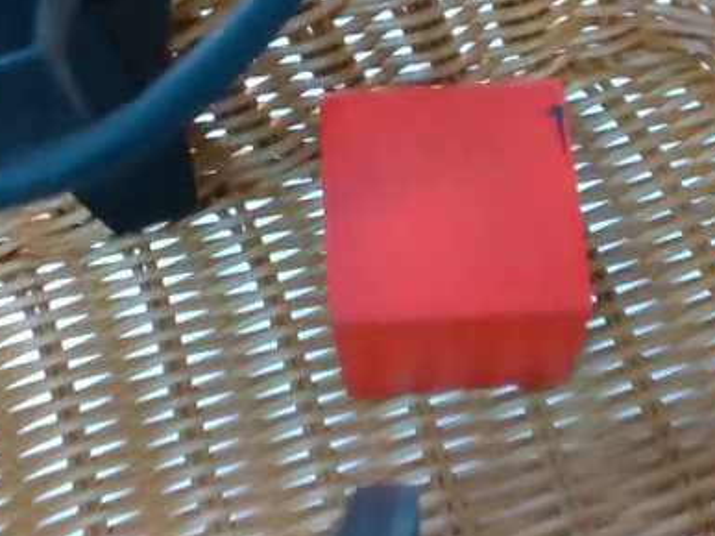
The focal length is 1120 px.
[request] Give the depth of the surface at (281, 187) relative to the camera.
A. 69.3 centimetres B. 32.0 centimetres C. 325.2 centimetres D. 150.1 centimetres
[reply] B
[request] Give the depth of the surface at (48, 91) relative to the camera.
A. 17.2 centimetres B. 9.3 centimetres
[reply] A
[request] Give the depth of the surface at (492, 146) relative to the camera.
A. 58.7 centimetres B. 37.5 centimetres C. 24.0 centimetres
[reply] C
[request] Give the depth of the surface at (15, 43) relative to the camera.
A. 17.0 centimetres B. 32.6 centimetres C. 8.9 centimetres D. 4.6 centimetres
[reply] A
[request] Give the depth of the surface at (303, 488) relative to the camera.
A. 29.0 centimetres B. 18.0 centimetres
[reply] A
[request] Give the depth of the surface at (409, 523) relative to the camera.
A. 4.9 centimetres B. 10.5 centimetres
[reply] B
